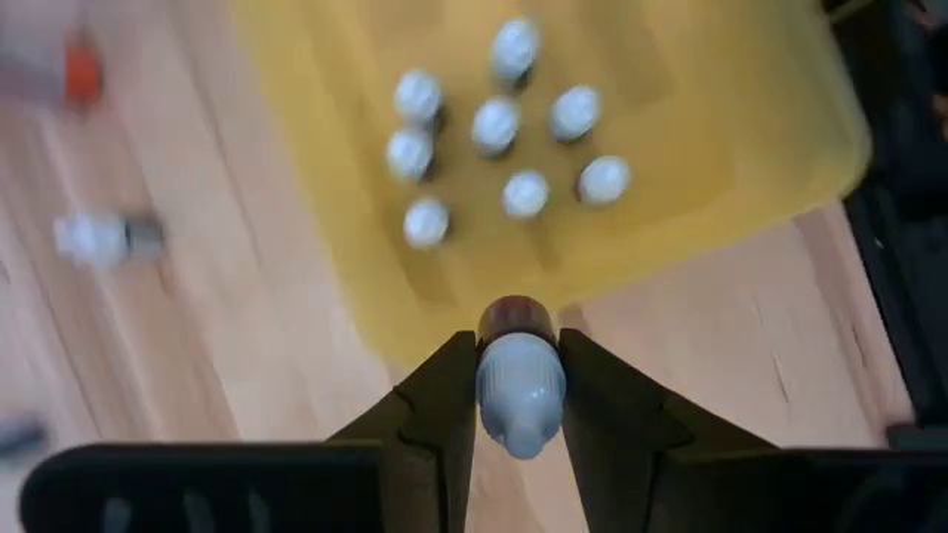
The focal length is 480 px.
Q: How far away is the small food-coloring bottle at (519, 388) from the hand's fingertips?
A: Around 1.1 inches
